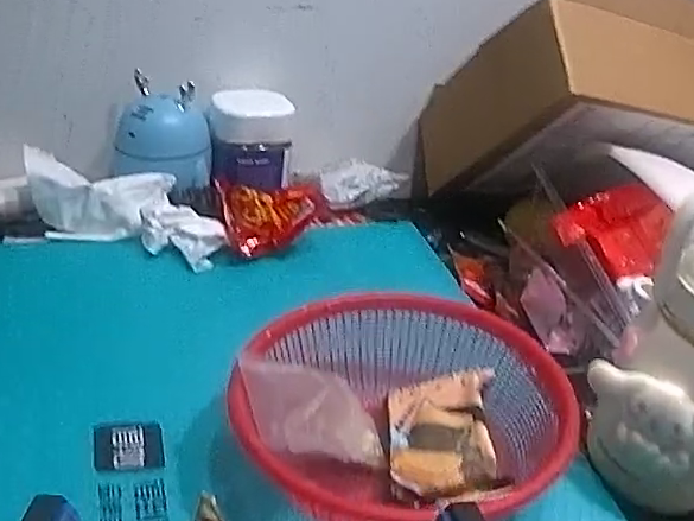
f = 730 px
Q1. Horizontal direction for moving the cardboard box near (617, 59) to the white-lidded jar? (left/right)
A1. left

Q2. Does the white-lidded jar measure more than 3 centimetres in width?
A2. Yes

